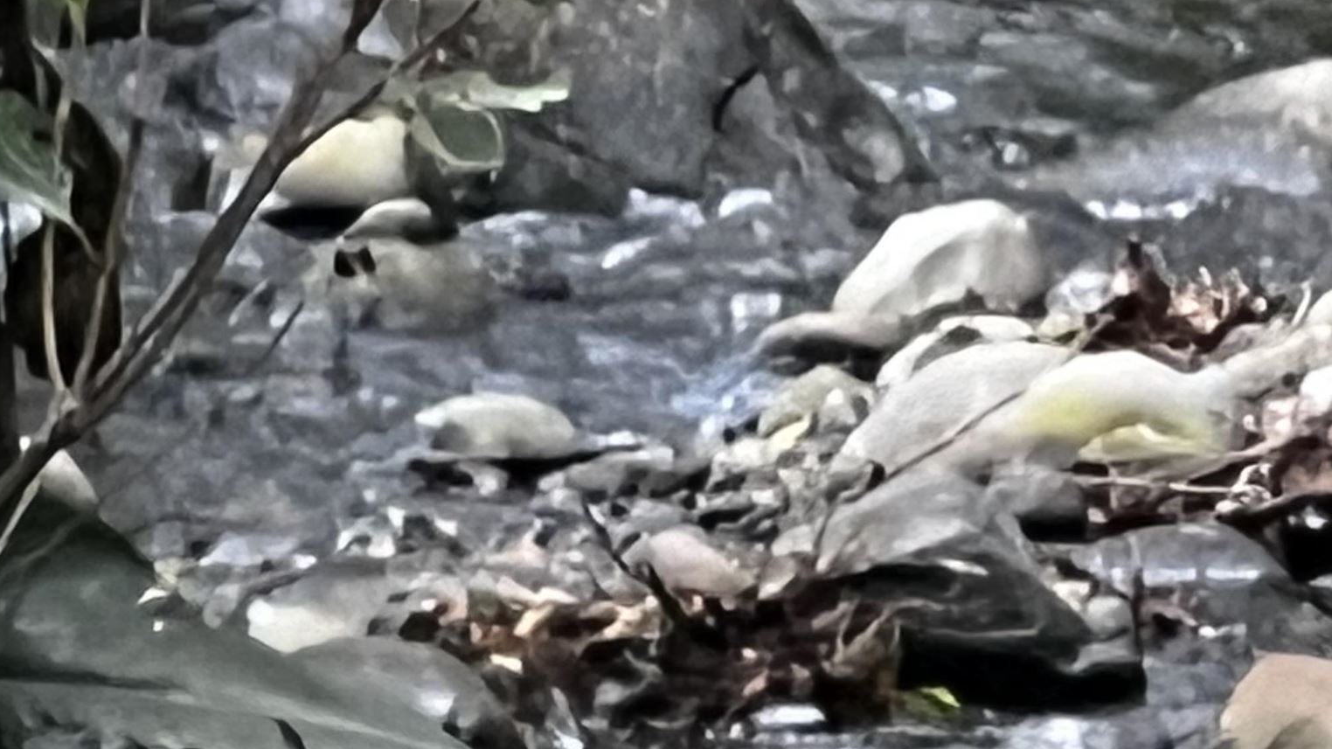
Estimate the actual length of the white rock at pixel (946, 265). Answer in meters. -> 0.195 m
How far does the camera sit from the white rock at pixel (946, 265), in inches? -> 187.1 in
